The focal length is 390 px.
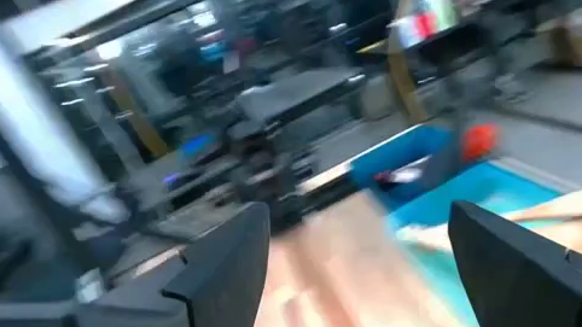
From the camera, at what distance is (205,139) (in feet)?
4.92

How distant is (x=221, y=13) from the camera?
129.88 inches

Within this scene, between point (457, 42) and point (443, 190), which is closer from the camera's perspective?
point (443, 190)

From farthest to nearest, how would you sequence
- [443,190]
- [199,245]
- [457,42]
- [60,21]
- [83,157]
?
[83,157], [60,21], [457,42], [443,190], [199,245]

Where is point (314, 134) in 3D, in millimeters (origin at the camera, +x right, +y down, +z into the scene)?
(236, -280, 3749)

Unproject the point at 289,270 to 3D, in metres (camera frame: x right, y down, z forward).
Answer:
(-0.001, 0.183, 0.678)

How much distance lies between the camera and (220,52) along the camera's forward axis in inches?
133.38

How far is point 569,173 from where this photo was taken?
175.2 cm

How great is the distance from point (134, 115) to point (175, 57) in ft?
2.01

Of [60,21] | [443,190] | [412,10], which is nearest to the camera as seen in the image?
[443,190]

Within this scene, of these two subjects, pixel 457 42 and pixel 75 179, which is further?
pixel 75 179

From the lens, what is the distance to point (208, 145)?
141.1cm

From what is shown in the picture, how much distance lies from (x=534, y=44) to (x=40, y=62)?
14.114 ft

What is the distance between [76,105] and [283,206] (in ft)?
10.33

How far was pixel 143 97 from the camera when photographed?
135.85 inches

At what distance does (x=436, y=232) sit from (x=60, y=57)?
3.53 m

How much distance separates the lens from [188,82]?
3.46m

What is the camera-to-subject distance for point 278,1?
130.26 inches

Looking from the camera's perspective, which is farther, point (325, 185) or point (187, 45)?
point (187, 45)

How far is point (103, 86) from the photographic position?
3363 millimetres

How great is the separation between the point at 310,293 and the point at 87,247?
43.6 cm

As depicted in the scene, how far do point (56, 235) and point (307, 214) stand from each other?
455 mm

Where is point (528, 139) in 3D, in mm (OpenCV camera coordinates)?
(1406, -142, 2177)
